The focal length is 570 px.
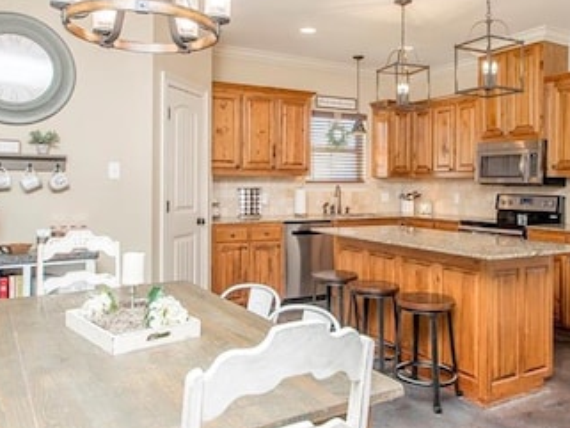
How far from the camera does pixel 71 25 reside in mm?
2225

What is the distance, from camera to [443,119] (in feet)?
20.4

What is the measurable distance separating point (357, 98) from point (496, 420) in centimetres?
472

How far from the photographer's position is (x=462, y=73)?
630 centimetres

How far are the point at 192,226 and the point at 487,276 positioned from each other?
293 centimetres

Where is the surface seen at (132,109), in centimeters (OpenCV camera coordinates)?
(-107, -77, 432)

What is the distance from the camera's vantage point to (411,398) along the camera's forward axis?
10.9 ft

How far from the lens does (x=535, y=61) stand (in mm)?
4872

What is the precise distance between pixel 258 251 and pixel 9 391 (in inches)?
171

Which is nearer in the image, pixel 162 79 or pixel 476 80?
pixel 162 79

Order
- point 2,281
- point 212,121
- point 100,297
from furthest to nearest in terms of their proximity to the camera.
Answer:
point 212,121, point 2,281, point 100,297

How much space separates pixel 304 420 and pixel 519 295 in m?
2.31

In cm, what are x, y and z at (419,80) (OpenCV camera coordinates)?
(175, -172, 704)

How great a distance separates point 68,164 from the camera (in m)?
4.18

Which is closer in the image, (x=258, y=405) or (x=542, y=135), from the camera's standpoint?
(x=258, y=405)

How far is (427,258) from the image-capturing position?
3549mm

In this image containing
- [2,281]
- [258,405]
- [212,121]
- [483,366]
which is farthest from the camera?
[212,121]

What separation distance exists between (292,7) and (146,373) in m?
3.63

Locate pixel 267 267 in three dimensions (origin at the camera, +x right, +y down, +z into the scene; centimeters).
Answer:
(-15, 54, 598)

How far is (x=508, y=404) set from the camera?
10.4ft

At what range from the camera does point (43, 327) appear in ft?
7.40

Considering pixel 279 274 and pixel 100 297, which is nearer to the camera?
pixel 100 297

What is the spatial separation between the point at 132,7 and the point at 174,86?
2938 mm
